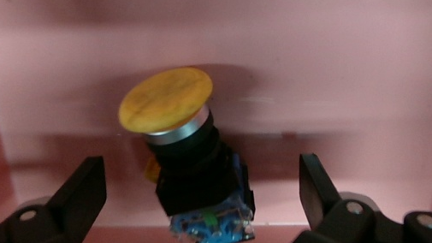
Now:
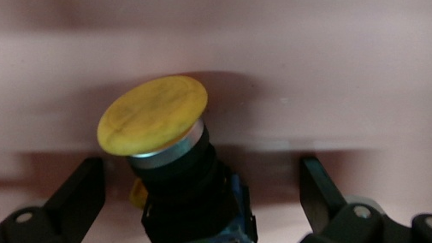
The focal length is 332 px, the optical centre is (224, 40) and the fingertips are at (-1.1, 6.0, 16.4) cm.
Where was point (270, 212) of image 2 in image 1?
[266, 187]
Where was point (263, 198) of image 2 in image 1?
[260, 174]
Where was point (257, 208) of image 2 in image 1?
[254, 183]
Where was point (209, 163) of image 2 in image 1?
[214, 142]
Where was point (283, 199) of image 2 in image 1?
[278, 177]
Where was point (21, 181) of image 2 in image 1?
[47, 162]
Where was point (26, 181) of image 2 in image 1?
[51, 162]
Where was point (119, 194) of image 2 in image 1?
[133, 172]
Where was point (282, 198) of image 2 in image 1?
[277, 175]
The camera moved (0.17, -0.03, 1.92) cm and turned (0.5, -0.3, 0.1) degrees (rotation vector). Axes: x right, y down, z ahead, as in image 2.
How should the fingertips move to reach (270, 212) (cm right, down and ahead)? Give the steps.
In image 1: (266, 187)
Lens distortion: small
With the camera's turn undone = (266, 187) rotated by (-0.5, 0.3, -0.1) degrees = (268, 191)
Shift in y = 191 - 212 = -21 px
Pixels from centre = 191 - 40 = 151 px
Depth = (focal length * move down - pixels from centre * move ahead) / shift = (332 * (-0.03) - 151 * 1.92) / (-21) = (-9.96 - 289.92) / (-21) = -299.88 / (-21) = 14.3 cm
Right of the camera = (x - centre x) * depth / focal length = (270 - 224) * 14.3 / 332 = 2.0 cm
Down from the camera = (y - centre y) * depth / focal length = (212 - 40) * 14.3 / 332 = 7.4 cm
Offset = (right, down, depth) - fingertips = (2.0, 7.4, 14.3) - (-1.1, 6.0, 16.4) = (3.1, 1.4, -2.1) cm
Between the fingers? maybe
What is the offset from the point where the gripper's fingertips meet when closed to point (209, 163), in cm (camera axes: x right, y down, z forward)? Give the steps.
In image 1: (214, 142)
Lens distortion: small
With the camera's turn undone = (214, 142) rotated by (-0.5, 0.3, -0.1) degrees = (216, 145)
Shift in y = 145 - 163 = -18 px
Pixels from centre = 145 - 40 = 105 px
Depth = (focal length * move down - pixels from centre * move ahead) / shift = (332 * (-0.03) - 105 * 1.92) / (-18) = (-9.96 - 201.6) / (-18) = -211.56 / (-18) = 11.8 cm
Right of the camera = (x - centre x) * depth / focal length = (209 - 224) * 11.8 / 332 = -0.5 cm
Down from the camera = (y - centre y) * depth / focal length = (163 - 40) * 11.8 / 332 = 4.4 cm
Offset = (right, down, depth) - fingertips = (-0.5, 4.4, 11.8) - (-1.1, 6.0, 16.4) = (0.6, -1.6, -4.6) cm
Between the fingers? no
